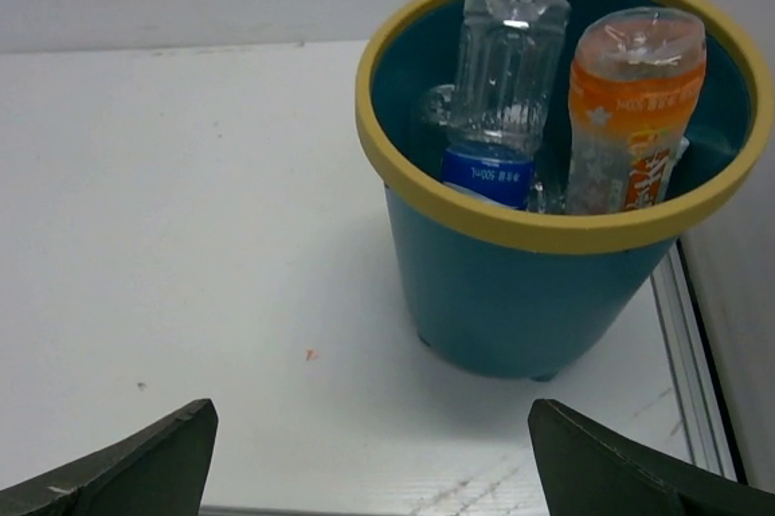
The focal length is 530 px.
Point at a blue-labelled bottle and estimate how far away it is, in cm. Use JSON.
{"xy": [512, 39], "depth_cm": 31.7}
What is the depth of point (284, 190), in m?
0.679
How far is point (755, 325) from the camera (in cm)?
47.3
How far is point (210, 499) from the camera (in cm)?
48.9
